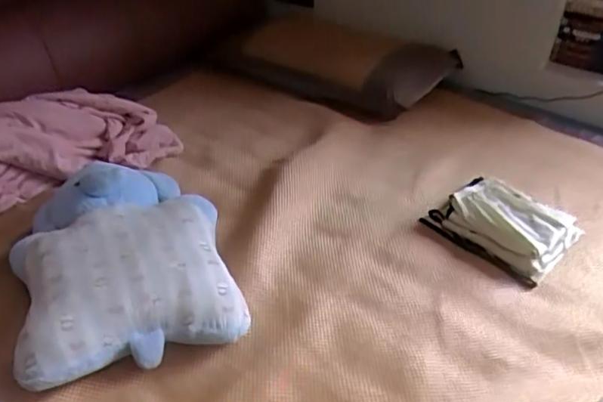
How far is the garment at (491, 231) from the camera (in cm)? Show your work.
Edge pixels: (449, 194), (561, 260)
Actual size: about 26.7 cm
Size in pixels = sqrt((561 - 449)^2 + (260 - 194)^2) = 130 px
Focal length: about 560 px
Distance = focal length * actual size / size in pixels = 560 * 26.7 / 130 = 115.0 cm
